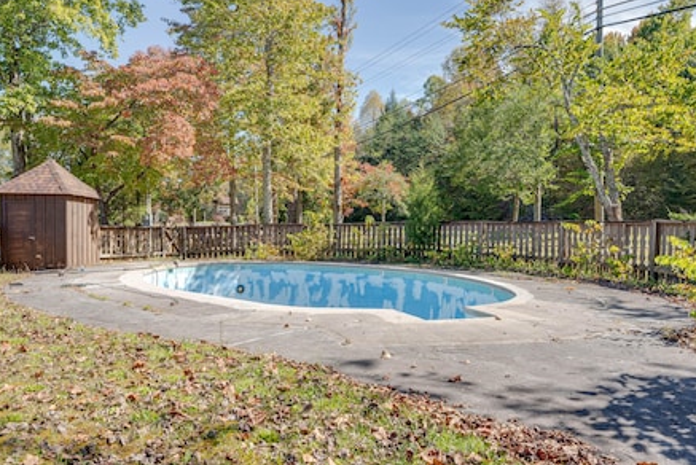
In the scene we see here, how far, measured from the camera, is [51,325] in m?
5.73

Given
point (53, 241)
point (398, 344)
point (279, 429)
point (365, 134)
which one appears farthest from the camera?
point (365, 134)

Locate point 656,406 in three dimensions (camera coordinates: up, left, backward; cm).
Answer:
(-127, -225, -355)

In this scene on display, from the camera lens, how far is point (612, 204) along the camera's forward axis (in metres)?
14.0

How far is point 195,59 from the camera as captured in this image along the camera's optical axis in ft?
58.6

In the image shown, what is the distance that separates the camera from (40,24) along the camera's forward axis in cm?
1728

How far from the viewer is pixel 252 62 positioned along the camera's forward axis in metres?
18.1

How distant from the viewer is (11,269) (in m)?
12.3

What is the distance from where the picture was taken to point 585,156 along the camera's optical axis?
13.7m

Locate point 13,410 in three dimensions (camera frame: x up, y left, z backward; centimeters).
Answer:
(-122, 230, -315)

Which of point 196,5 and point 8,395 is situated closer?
point 8,395

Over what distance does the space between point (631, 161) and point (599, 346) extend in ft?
79.3

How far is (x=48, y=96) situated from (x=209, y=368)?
17580mm

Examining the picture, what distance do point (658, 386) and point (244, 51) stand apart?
17.2 metres

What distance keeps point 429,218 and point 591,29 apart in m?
6.55

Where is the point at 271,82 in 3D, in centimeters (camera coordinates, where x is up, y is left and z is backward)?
(561, 289, -1778)

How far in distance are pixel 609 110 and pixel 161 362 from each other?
543 inches

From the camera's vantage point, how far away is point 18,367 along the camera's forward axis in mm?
4069

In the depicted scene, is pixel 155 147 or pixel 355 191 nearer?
pixel 155 147

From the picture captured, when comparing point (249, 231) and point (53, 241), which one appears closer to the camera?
point (53, 241)

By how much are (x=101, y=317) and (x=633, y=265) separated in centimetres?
1022

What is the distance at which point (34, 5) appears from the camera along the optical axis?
16.1m

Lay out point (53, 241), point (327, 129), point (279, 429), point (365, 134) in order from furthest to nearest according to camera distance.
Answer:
point (365, 134)
point (327, 129)
point (53, 241)
point (279, 429)
